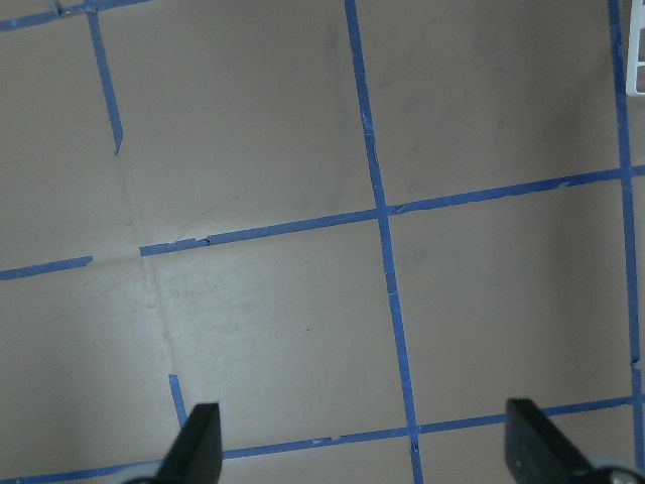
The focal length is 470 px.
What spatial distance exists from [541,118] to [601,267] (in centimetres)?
16.1

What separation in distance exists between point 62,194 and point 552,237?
49.4cm

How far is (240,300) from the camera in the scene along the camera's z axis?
1.604 ft

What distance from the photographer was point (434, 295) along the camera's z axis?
0.480 meters

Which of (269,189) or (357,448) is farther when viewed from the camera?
(357,448)

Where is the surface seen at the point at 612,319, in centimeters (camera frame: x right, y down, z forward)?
(29.4, 7.9, 47.7)

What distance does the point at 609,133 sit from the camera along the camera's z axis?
1.461ft

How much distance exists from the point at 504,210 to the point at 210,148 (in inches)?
11.66

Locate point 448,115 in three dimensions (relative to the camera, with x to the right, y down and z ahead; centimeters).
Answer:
(11.9, -12.1, 44.8)

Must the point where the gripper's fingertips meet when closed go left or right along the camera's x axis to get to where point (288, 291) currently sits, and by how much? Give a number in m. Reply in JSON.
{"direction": "left", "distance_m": 0.049}

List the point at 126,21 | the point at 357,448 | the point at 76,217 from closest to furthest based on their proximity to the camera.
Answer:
the point at 126,21
the point at 76,217
the point at 357,448

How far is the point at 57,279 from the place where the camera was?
49.2 cm

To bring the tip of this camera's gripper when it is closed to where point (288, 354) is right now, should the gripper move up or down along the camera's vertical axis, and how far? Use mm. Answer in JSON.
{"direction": "down", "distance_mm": 62}

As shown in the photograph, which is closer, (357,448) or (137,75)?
(137,75)

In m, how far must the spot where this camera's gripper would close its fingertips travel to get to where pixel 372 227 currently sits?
0.320

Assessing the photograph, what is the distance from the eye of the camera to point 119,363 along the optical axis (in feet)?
1.661

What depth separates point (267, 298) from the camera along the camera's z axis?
19.18 inches

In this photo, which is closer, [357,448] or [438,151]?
[438,151]

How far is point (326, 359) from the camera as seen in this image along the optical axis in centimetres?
49.7

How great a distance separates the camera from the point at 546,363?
19.23 inches

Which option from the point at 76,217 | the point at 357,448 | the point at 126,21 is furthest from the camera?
the point at 357,448

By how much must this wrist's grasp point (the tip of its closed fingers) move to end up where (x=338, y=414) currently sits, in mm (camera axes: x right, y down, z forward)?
(3, 129, 347)

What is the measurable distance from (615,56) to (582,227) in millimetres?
161

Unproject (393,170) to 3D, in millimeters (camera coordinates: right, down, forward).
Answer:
(68, -70, 459)

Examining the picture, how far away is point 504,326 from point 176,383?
1.157 ft

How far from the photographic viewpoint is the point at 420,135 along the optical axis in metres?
0.452

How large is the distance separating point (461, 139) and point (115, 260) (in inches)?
14.54
